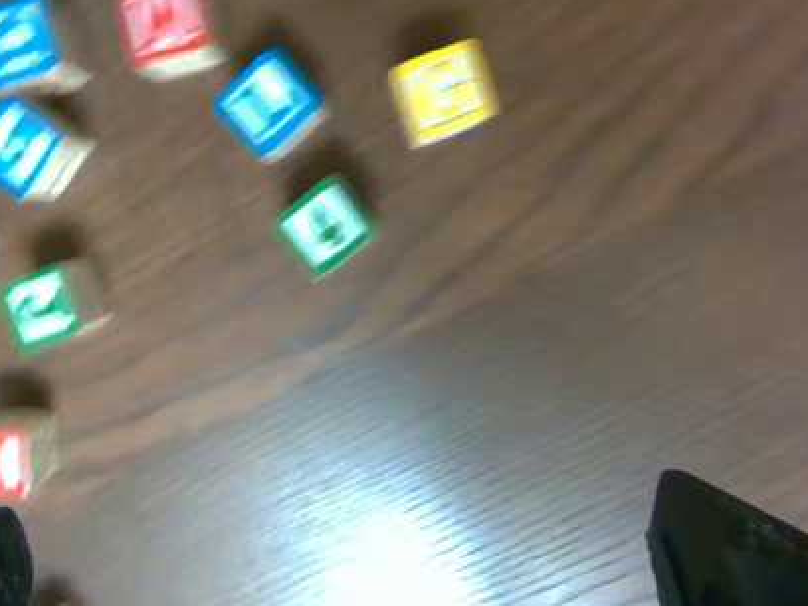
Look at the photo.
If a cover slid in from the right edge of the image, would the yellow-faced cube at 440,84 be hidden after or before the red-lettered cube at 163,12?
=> before
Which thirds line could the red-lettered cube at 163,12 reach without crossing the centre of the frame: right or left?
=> left
